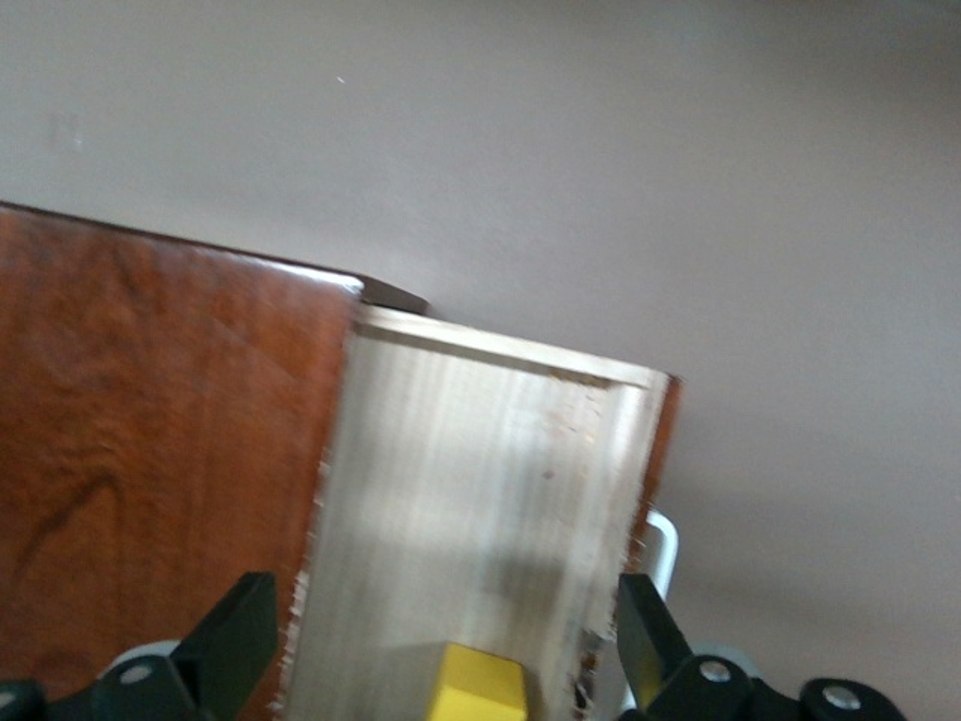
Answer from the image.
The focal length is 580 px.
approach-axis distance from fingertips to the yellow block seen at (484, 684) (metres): 0.157
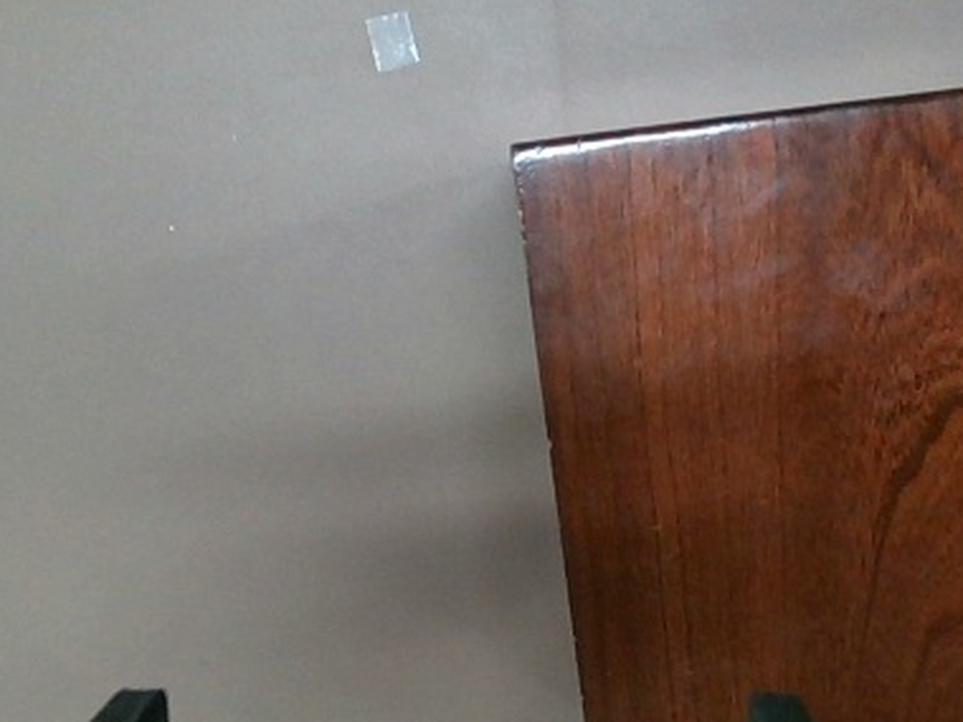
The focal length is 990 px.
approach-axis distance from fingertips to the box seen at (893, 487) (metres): 0.214
